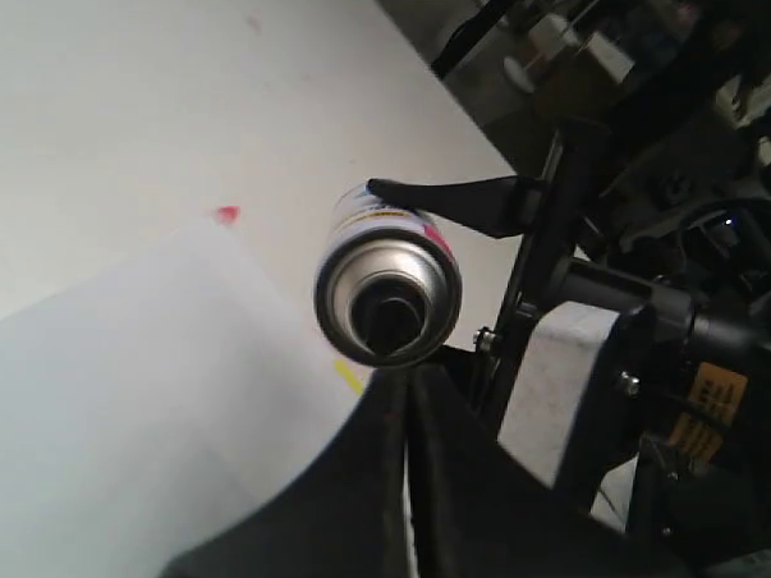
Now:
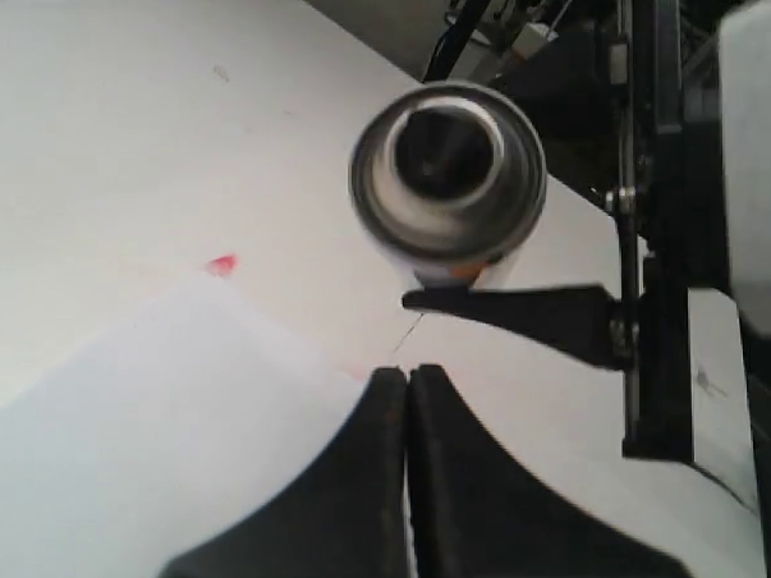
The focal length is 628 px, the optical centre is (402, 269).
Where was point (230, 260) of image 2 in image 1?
[233, 211]
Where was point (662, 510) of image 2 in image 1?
hidden
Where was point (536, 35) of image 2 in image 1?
[553, 29]
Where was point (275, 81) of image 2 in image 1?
[302, 42]
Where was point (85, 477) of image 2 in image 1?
[87, 378]
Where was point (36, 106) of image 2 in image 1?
[84, 26]
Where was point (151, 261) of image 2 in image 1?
[165, 199]
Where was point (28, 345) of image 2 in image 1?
[53, 254]
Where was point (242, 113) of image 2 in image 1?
[266, 69]
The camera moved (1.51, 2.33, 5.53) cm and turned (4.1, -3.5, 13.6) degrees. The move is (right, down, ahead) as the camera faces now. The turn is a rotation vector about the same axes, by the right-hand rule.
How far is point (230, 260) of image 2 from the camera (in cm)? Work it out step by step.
Match in image 1: (233, 211)
Lens distortion: small
With the camera's turn undone = (233, 211) rotated by (-4.1, 3.5, -13.6) degrees = (270, 292)
Disparity in x = 270 - 230 = 40 px
Pixels from centre = 270 - 402 = -132 px
Depth = (focal length * move right - pixels from centre * move ahead) / disparity = (628 * 1.51 - (-132) * 5.53) / 40 = (948.28 - (-729.96)) / 40 = 1678.24 / 40 = 42.0 cm
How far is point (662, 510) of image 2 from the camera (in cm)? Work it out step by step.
Match in image 1: hidden, so can't triangulate
Depth by eye ≈ 43.4 cm
